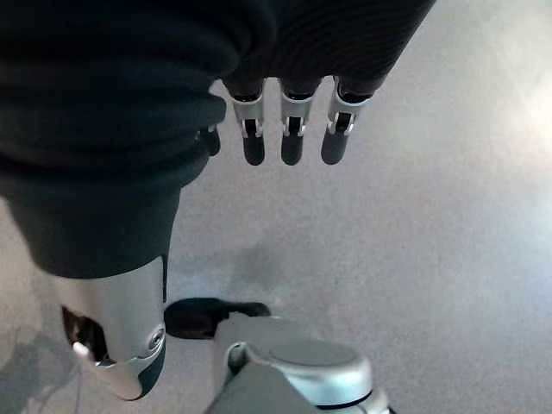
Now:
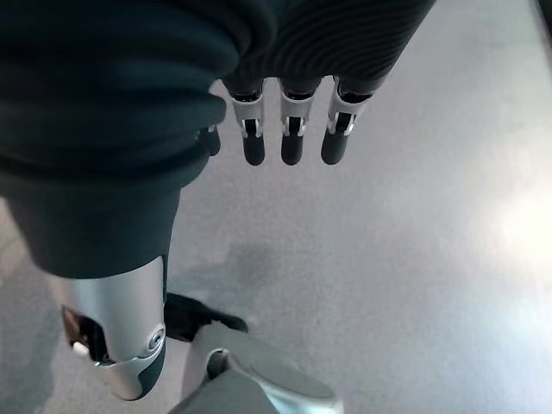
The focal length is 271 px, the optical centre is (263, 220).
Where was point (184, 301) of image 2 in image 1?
[201, 302]
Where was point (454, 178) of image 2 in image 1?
[438, 90]
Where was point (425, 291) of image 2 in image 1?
[439, 217]
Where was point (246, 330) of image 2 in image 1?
[268, 311]
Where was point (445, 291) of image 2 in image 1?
[461, 211]
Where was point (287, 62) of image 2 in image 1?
on the gripper
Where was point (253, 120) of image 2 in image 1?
on the gripper
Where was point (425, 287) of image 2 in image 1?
[438, 214]
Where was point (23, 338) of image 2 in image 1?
[70, 379]
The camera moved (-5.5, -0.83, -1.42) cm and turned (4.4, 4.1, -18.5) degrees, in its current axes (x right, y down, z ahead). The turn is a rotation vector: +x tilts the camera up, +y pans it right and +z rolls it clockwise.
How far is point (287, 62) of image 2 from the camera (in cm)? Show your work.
In image 1: it moves with the camera, so can't triangulate
Depth ≈ 8.8 cm
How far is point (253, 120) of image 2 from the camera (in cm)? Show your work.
In image 1: it moves with the camera, so can't triangulate
Depth ≈ 16.0 cm
